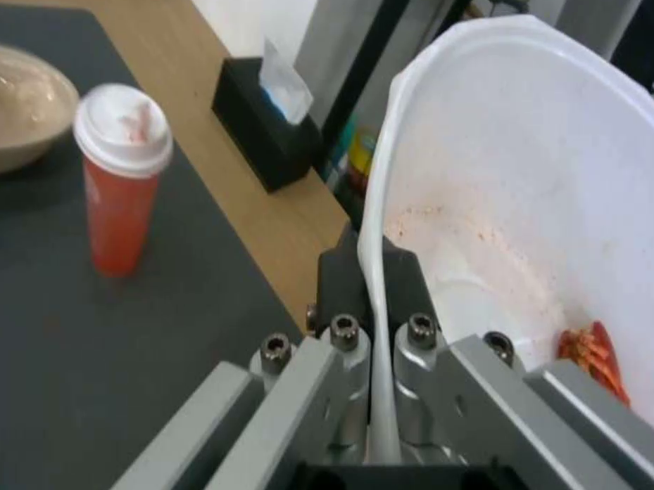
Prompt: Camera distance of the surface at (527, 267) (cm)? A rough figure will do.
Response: 21 cm

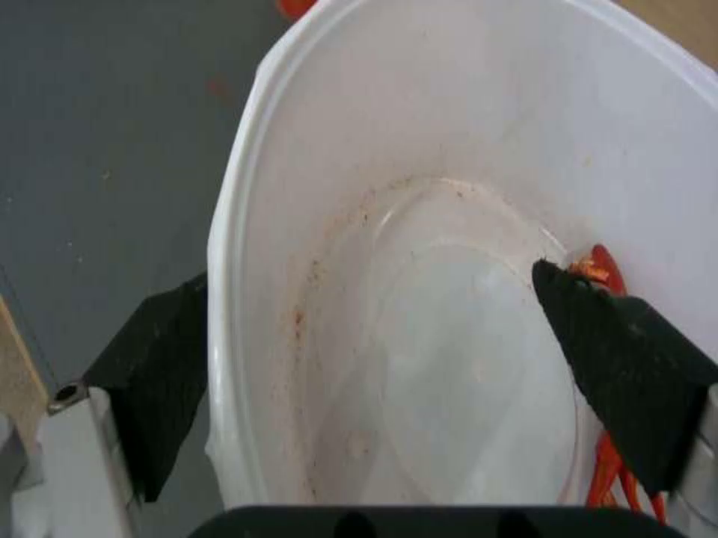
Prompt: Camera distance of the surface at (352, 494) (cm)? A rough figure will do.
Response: 16 cm

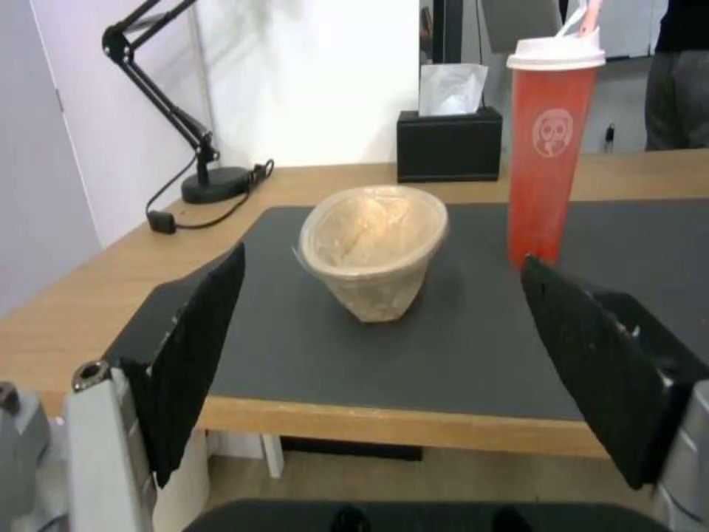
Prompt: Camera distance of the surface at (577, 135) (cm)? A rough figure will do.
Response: 36 cm

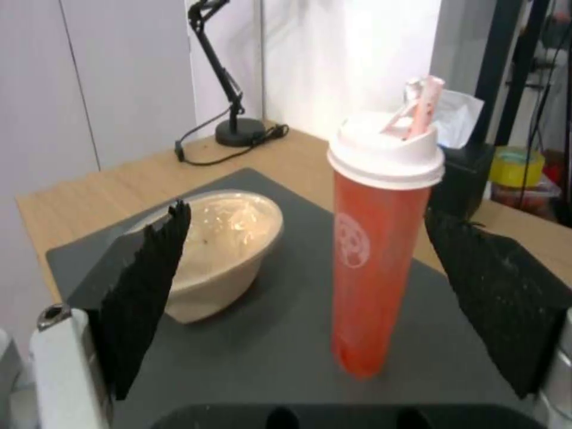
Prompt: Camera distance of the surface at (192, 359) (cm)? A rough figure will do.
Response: 31 cm

